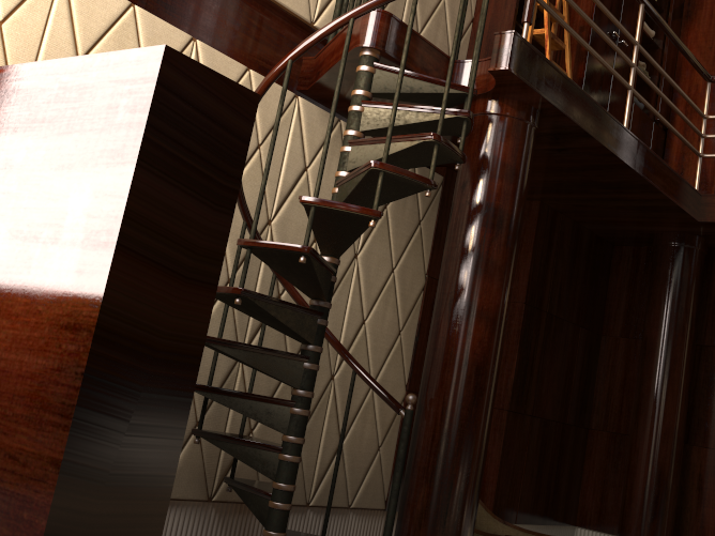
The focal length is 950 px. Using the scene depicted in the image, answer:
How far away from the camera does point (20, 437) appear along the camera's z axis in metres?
2.12

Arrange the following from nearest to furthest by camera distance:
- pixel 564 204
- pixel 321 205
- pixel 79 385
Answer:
pixel 79 385 → pixel 321 205 → pixel 564 204

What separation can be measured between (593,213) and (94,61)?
149 inches

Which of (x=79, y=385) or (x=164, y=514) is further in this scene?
(x=164, y=514)

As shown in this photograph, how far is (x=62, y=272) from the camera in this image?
7.13 feet

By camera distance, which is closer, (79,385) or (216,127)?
(79,385)

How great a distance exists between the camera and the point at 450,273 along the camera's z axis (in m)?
3.86

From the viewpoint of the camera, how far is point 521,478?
5.43 meters

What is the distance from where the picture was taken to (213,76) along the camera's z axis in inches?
88.7

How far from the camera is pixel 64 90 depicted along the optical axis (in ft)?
7.72

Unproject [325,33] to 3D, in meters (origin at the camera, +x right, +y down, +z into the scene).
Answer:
(-0.11, -0.82, 3.32)

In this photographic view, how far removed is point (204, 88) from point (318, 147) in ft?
6.91

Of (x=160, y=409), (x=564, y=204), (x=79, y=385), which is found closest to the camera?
(x=79, y=385)

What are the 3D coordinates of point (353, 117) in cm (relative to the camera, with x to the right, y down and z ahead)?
(-1, -58, 366)

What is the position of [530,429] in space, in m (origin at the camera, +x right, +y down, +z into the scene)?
(1.00, 0.93, 5.47)

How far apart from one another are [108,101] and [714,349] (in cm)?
449

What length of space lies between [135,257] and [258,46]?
2.25 metres

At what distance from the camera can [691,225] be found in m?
5.34

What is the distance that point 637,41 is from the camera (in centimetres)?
461

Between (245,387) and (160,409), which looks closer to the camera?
(160,409)

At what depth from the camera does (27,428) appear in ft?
6.92

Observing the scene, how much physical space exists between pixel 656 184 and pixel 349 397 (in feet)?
6.62

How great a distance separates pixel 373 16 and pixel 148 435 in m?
2.09
